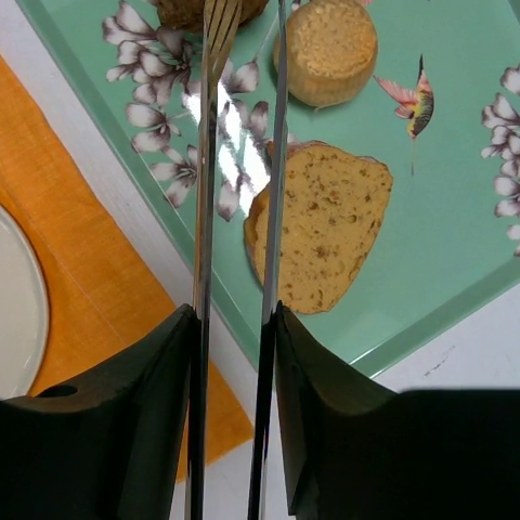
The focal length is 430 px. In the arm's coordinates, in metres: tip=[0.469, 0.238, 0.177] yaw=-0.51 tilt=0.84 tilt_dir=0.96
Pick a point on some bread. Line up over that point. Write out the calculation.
Bread: at (330, 33)
Going straight down, the gripper lands at: (219, 279)
Error right in the picture: about 0.065 m
Error up in the picture: about 0.153 m
Picture right, in the arm's axes = (cos(yaw), sin(yaw)) = (cos(-0.51), sin(-0.51)) = (0.873, -0.488)
Picture up, in the arm's axes = (-sin(yaw), cos(yaw)) = (0.488, 0.873)
Move = error right * picture right + error up * picture up = 0.065 * (0.873, -0.488) + 0.153 * (0.488, 0.873) = (0.131, 0.102) m
New position = tip + move = (0.469, 0.238) + (0.131, 0.102) = (0.600, 0.340) m
Length of the move = sqrt(0.131^2 + 0.102^2) = 0.166 m
Lined up before the move (within 0.02 m)? 0.166 >= 0.02, so no
